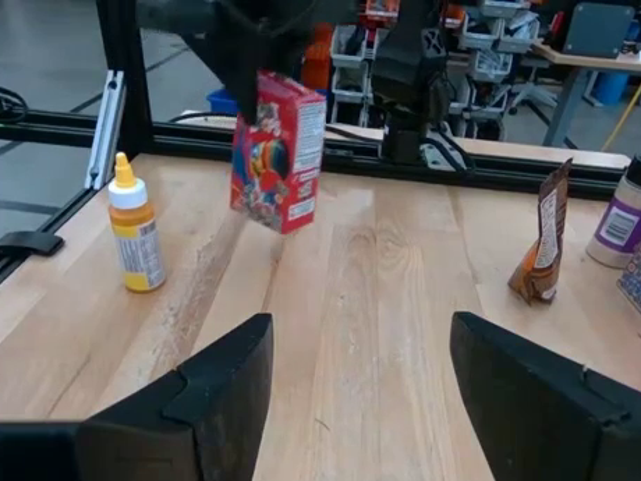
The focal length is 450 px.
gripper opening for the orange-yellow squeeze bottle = 33 millimeters
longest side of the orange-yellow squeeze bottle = 119 millimeters
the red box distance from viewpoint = 377 millimeters
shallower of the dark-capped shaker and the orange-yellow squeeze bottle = the orange-yellow squeeze bottle
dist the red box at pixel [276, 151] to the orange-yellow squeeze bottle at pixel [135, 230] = 130 millimeters
